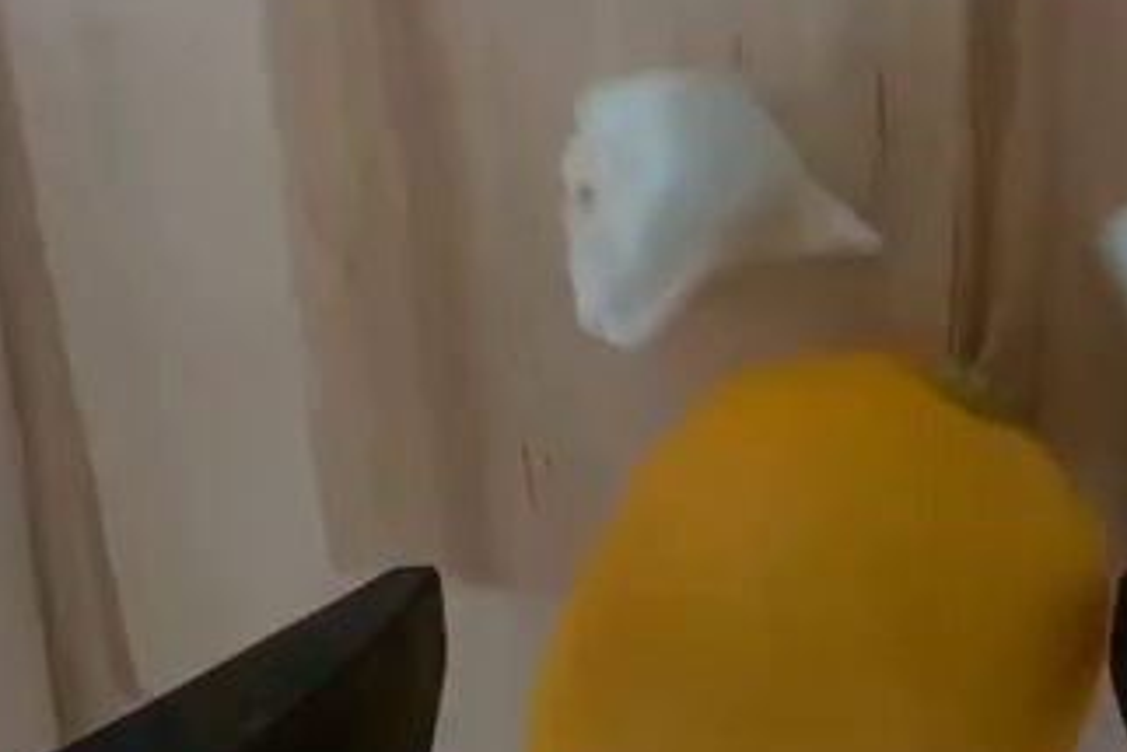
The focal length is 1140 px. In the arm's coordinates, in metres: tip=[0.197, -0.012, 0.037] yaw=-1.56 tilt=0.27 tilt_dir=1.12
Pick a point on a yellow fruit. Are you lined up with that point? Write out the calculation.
Yellow fruit: pixel (820, 666)
Going straight down, the gripper lands at: (799, 631)
Gap right in the image ≈ 0.003 m
Gap up in the image ≈ -0.003 m
Image right, in the arm's axes = (cos(yaw), sin(yaw)) = (cos(-1.56), sin(-1.56)) = (0.011, -1.000)
Image up, in the arm's axes = (-sin(yaw), cos(yaw)) = (1.000, 0.011)
Move = gap right * image right + gap up * image up = 0.003 * (0.011, -1.000) + (-0.003) * (1.000, 0.011) = (-0.003, -0.003) m
Goal = tip + move = (0.197, -0.012) + (-0.003, -0.003) = (0.194, -0.015) m
Distance to move = sqrt((-0.003)^2 + (-0.003)^2) = 0.004 m
Lined up (within 0.02 m)? 0.004 < 0.02, so yes
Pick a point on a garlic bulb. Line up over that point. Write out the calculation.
Garlic bulb: pixel (698, 197)
Going straight down, the gripper lands at: (799, 631)
Gap right in the image ≈ -0.015 m
Gap up in the image ≈ 0.041 m
Image right, in the arm's axes = (cos(yaw), sin(yaw)) = (cos(-1.56), sin(-1.56)) = (0.011, -1.000)
Image up, in the arm's axes = (-sin(yaw), cos(yaw)) = (1.000, 0.011)
Move = gap right * image right + gap up * image up = -0.015 * (0.011, -1.000) + 0.041 * (1.000, 0.011) = (0.041, 0.015) m
Goal = tip + move = (0.197, -0.012) + (0.041, 0.015) = (0.238, 0.003) m
Distance to move = sqrt(0.041^2 + 0.015^2) = 0.044 m
Lined up before the move (within 0.02 m)? 0.044 >= 0.02, so no
